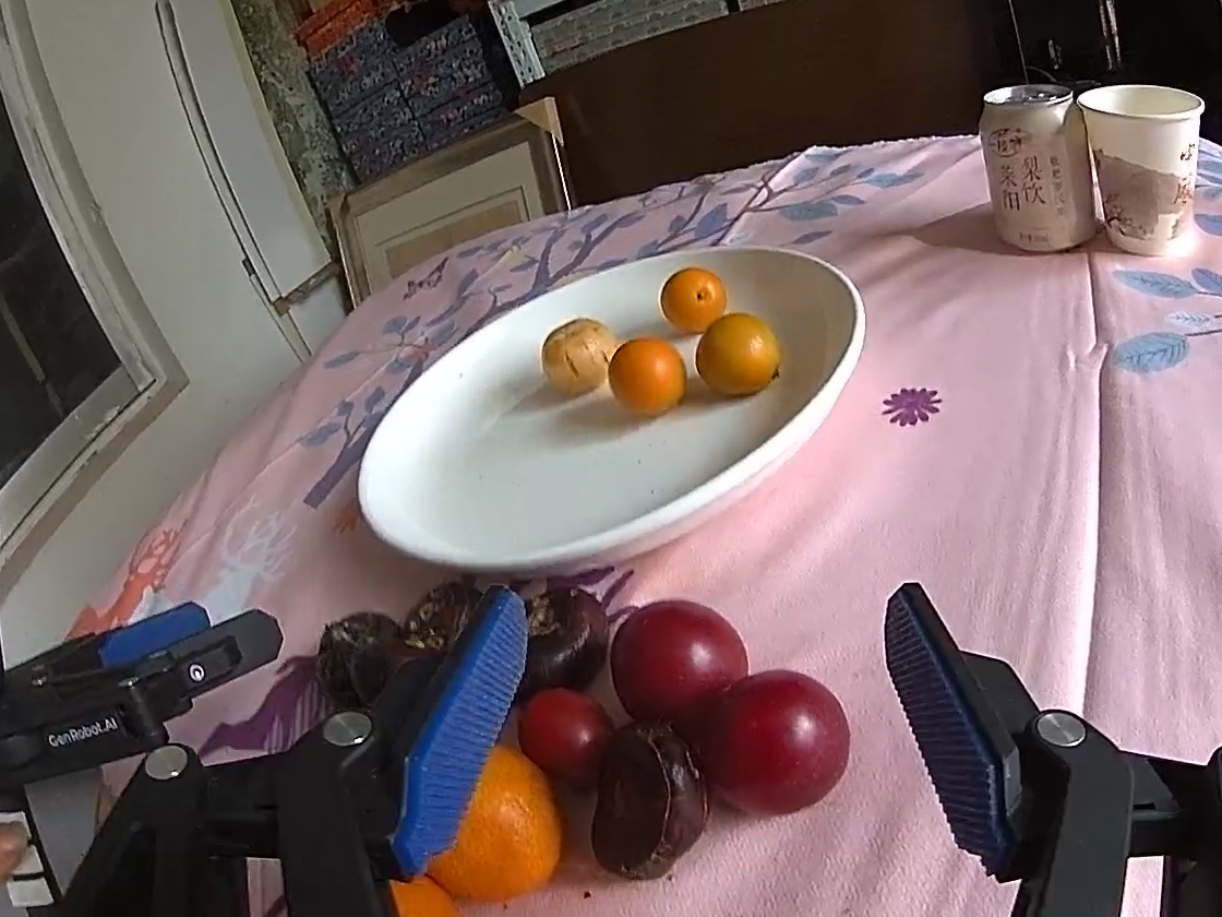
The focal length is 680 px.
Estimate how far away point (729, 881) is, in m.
0.146
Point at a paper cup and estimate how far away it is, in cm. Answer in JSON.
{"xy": [1142, 131], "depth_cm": 26.1}
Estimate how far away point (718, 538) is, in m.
0.251
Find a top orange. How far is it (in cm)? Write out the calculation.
Position in the image: (694, 293)
Edge pixels: (667, 320), (718, 276)
Size in pixels = √((718 − 667)² + (320 − 276)²) = 67 px
Physical size ≈ 3.5 cm
Depth = focal length × physical size ÷ size in pixels = 680 × 3.5 ÷ 67 = 35.5 cm
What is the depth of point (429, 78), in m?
1.291
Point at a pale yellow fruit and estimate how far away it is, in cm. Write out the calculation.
Position in the image: (579, 353)
Edge pixels: (564, 394), (589, 319)
Size in pixels = √((589 − 564)² + (394 − 319)²) = 79 px
Physical size ≈ 4.1 cm
Depth = focal length × physical size ÷ size in pixels = 680 × 4.1 ÷ 79 = 35.3 cm
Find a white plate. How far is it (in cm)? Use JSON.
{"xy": [488, 471], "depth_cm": 32.4}
